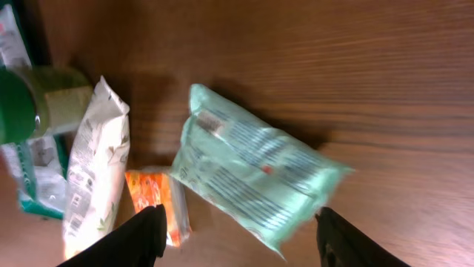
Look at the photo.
> The orange plastic packet seen at [155, 189] closer than 0.07 m to the fingertips? Reply YES or NO.
NO.
> The teal packet seen at [249, 167] closer than 0.029 m to the fingertips? Reply YES or NO.
NO.
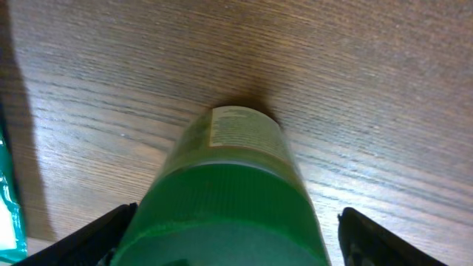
> The teal packet seen at [12, 224] closer than 0.4 m to the fingertips? Reply YES or NO.
YES.
> The ribbed green lid seen at [222, 215] closer than 0.019 m to the fingertips? Reply YES or NO.
NO.
